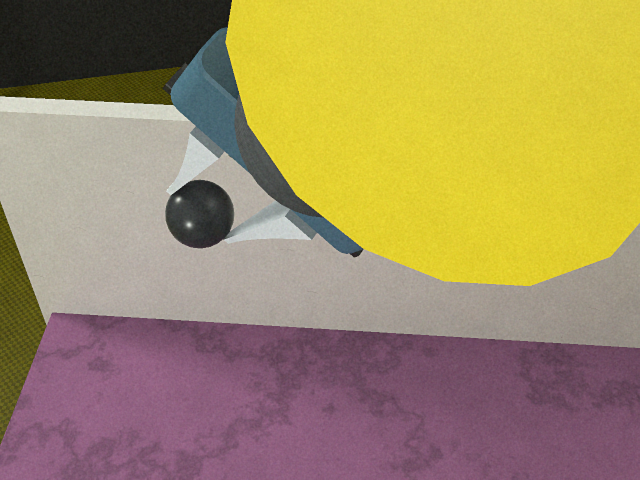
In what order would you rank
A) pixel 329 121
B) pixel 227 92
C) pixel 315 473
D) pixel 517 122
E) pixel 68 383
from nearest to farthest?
pixel 517 122 < pixel 329 121 < pixel 227 92 < pixel 315 473 < pixel 68 383

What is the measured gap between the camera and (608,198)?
0.168 m

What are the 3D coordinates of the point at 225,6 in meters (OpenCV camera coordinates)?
(-0.284, -0.703, 2.385)

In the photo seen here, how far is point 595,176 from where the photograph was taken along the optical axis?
0.166 meters

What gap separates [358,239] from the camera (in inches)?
8.48

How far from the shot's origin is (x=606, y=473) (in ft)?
2.321

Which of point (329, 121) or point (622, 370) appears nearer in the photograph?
point (329, 121)

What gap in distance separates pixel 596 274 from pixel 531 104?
0.611 m

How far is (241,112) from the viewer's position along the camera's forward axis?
0.297m

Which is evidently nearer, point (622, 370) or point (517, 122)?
point (517, 122)

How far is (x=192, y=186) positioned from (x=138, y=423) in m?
0.365

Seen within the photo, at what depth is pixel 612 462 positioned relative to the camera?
0.715m

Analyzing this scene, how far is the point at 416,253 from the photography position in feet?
0.681

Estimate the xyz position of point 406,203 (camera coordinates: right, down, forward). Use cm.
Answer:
(2.2, -0.9, 19.8)

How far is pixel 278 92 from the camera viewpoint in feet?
0.639

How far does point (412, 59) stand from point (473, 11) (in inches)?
0.73

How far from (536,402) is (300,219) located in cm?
47.8

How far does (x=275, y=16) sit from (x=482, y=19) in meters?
0.049

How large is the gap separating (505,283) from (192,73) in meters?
0.168

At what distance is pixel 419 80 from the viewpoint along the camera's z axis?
0.565 feet

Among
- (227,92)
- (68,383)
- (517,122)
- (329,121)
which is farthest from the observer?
(68,383)

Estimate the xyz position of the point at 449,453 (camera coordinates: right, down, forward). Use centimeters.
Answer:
(11.7, 19.4, 71.9)

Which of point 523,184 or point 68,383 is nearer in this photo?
point 523,184
